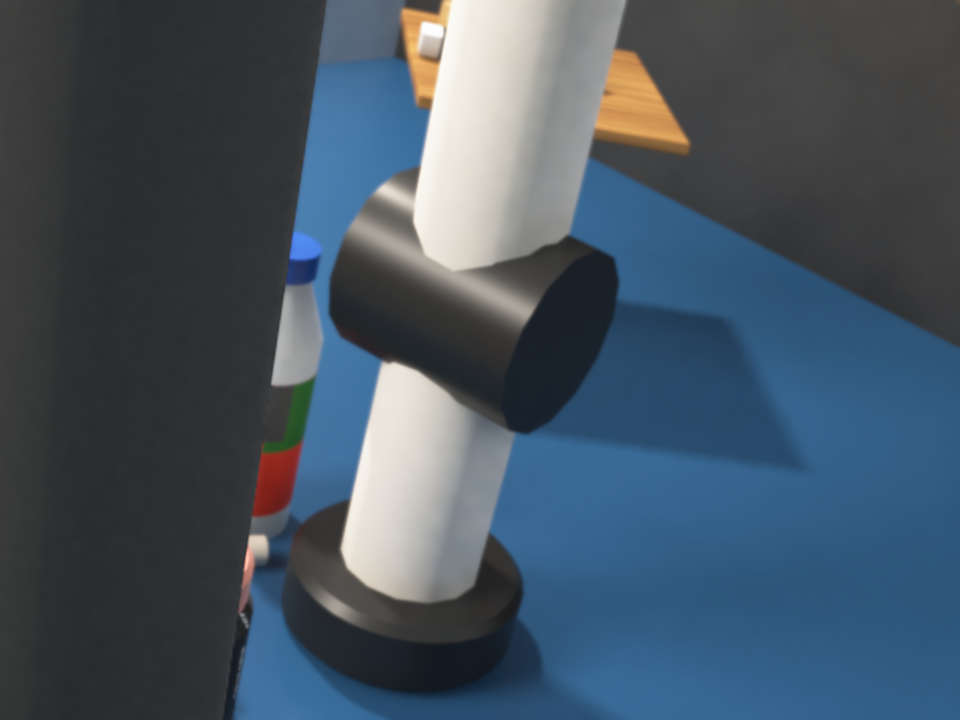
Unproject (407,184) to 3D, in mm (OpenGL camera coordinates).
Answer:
(-30, 72, -633)

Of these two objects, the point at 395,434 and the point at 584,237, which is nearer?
the point at 395,434

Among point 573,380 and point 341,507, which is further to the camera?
point 341,507

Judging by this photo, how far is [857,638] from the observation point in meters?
0.792

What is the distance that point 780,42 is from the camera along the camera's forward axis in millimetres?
1202

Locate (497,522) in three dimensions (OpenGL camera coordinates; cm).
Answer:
(0.9, -8.5, -81.2)

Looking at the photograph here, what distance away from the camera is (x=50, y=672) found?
0.845 feet

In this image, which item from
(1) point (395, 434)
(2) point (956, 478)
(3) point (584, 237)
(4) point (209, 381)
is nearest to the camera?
(4) point (209, 381)

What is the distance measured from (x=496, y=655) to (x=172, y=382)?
0.480 metres

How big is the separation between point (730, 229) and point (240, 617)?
33.06 inches

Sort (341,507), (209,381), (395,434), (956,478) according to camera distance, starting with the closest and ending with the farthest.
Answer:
(209,381) → (395,434) → (341,507) → (956,478)

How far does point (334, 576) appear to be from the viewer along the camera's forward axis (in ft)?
2.236

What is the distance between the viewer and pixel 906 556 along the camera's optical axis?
875 millimetres

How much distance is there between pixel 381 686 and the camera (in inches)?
26.44

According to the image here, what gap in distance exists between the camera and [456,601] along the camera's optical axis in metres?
0.685

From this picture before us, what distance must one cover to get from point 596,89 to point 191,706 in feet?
1.176

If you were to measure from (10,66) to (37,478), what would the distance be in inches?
2.56

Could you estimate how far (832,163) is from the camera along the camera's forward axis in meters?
1.195

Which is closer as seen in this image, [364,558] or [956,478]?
[364,558]

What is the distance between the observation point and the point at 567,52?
56.1 centimetres

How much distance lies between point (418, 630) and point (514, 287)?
0.535 ft

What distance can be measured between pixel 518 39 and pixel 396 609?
0.255 metres

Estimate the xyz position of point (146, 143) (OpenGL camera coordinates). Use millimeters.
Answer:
(-46, 30, -213)
